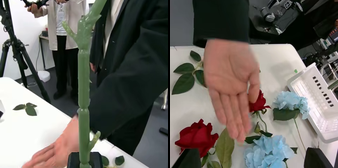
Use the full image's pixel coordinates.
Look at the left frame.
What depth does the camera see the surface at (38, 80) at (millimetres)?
It's roughly 1202 millimetres from the lens.
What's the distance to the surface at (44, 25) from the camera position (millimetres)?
It's roughly 2464 millimetres from the lens.
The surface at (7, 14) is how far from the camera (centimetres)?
89.5 centimetres from the camera.
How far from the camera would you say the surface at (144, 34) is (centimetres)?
30.9 centimetres or so.
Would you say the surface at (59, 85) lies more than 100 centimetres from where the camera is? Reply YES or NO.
YES
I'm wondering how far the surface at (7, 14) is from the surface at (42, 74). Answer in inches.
65.1 inches
